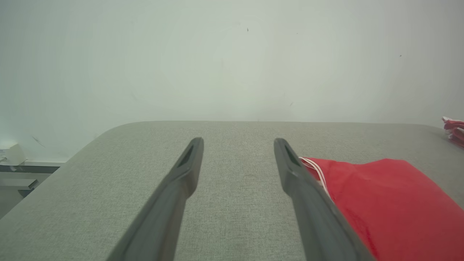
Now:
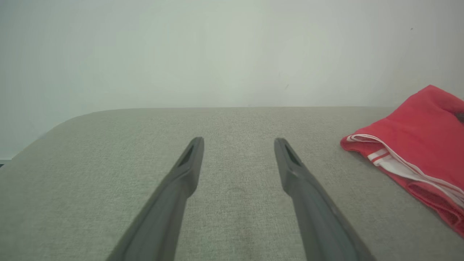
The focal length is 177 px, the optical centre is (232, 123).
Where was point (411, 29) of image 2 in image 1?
[400, 56]
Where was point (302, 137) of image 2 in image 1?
[300, 144]
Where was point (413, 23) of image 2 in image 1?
[402, 51]
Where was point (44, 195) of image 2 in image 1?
[113, 178]
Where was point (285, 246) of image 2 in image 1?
[283, 210]
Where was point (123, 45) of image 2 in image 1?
[157, 70]
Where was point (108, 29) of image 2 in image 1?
[146, 57]
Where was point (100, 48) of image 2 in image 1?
[138, 72]
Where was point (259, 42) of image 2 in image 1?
[267, 68]
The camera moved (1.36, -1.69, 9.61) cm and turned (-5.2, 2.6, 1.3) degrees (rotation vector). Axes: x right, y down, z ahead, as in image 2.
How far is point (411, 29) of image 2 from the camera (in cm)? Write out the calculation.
In image 1: (400, 56)
Lens distortion: too large to triangulate
Depth by eye ≈ 54.0 cm
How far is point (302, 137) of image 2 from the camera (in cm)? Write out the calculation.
In image 1: (300, 144)
Lens distortion: small
Without the rotation = (300, 144) rotated by (5.2, -2.6, -1.3) degrees = (291, 126)
Parallax in x = 291 − 302 = -11 px
Pixels from centre = 291 − 232 = 59 px
Depth = (focal length × move right − pixels from centre × move ahead) / parallax = (177 × 1.36 − 59 × 9.61) / (-11) = (240.72 − 566.99) / (-11) = -326.27 / (-11) = 29.7 cm
